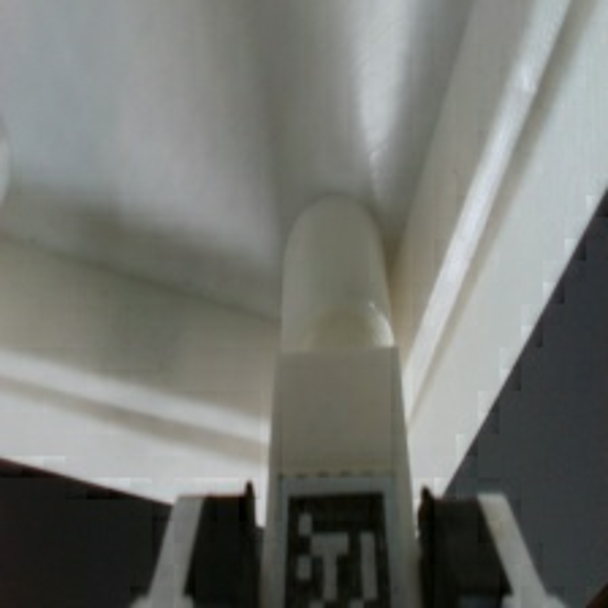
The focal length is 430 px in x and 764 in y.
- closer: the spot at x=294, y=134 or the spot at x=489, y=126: The spot at x=489, y=126
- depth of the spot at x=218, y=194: 13.2 cm
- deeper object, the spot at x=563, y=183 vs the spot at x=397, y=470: The spot at x=563, y=183
